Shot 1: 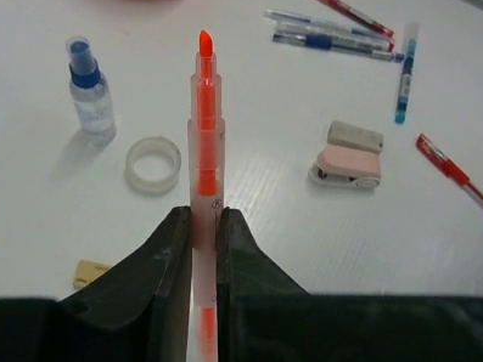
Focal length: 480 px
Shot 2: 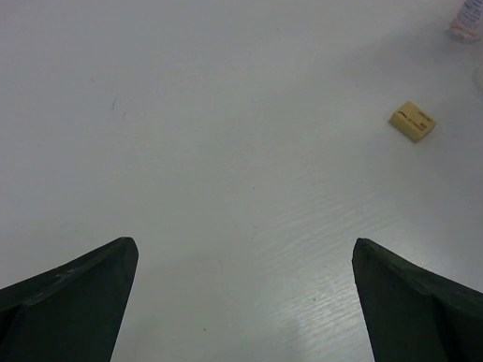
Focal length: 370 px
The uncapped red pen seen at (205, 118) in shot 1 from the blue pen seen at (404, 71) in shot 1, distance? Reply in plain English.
Approximately 17.9 in.
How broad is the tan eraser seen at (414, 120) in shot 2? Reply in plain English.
Around 1.3 in across.
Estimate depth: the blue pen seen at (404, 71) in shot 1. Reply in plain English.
20.5 in from the camera.
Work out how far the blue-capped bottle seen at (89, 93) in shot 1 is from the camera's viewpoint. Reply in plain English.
Roughly 14.9 in from the viewpoint.
